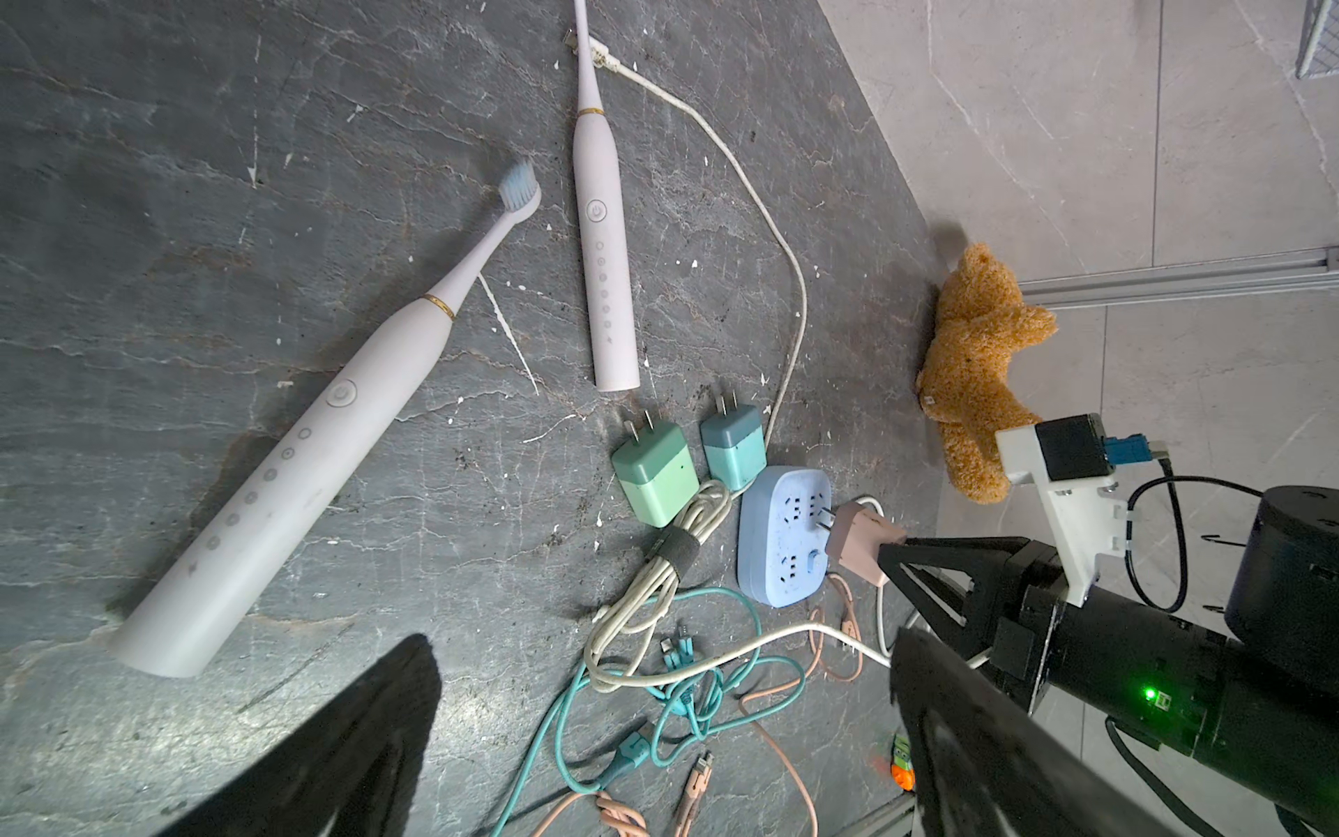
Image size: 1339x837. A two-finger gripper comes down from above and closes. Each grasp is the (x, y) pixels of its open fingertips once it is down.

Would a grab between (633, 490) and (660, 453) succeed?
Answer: No

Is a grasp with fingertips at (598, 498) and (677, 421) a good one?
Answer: Yes

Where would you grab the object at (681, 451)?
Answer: [[603, 535], [690, 435]]

